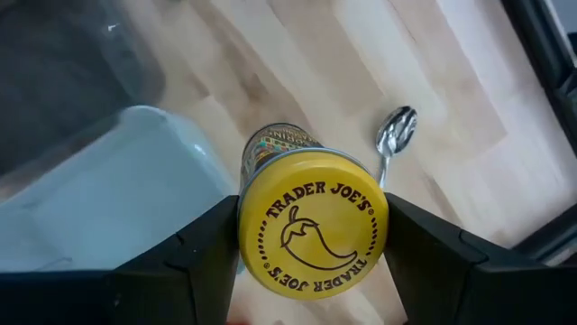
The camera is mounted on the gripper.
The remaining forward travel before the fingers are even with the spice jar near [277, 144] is 28 mm.
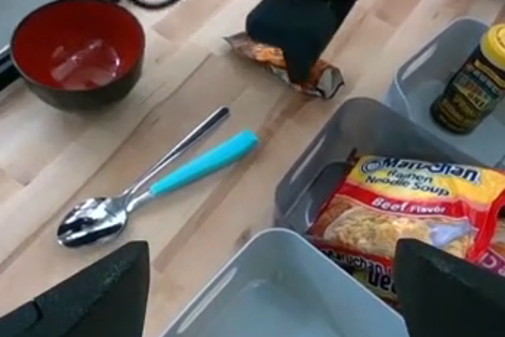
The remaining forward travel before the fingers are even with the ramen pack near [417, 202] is 225 mm.
